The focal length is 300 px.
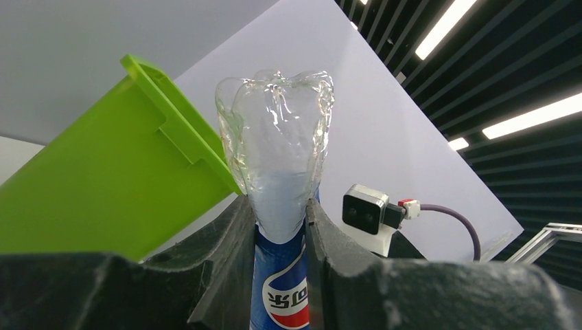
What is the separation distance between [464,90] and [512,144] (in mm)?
620

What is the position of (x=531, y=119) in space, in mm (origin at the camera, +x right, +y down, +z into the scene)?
(1699, -346, 2056)

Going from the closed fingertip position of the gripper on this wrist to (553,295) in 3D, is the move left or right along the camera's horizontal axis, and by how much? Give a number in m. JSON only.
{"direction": "right", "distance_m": 0.033}

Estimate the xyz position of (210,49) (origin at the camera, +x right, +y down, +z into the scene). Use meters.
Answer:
(-0.248, -0.374, 0.926)

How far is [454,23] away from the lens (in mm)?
2019

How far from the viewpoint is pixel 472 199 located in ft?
3.024

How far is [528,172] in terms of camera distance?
2568 millimetres

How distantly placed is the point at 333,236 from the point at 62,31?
2.410ft

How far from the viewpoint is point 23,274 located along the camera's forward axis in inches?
1.28

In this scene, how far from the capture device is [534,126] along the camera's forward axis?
2.089 metres

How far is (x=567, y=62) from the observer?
1647mm

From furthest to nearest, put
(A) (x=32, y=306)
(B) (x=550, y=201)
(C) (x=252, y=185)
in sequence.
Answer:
(B) (x=550, y=201)
(C) (x=252, y=185)
(A) (x=32, y=306)

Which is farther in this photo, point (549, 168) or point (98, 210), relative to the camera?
point (549, 168)

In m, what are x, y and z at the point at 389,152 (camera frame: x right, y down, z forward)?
(0.315, -0.052, 0.932)

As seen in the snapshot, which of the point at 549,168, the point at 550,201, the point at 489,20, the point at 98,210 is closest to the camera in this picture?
the point at 98,210

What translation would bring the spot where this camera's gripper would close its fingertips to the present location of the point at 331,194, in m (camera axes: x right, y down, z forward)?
(0.135, 0.063, 0.764)

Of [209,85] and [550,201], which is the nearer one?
[209,85]

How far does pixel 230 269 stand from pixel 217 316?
13 millimetres

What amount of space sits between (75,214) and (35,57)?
0.357 m

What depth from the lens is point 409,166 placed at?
0.929 metres

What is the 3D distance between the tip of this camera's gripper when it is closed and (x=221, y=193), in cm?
37.5

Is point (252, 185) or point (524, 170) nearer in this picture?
point (252, 185)

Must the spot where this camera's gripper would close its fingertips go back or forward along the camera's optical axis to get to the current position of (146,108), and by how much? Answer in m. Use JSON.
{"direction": "forward", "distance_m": 0.303}

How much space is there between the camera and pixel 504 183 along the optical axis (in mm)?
2969

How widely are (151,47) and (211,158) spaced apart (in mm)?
470

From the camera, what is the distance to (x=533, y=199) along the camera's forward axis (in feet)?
9.048

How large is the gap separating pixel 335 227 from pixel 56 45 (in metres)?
0.747
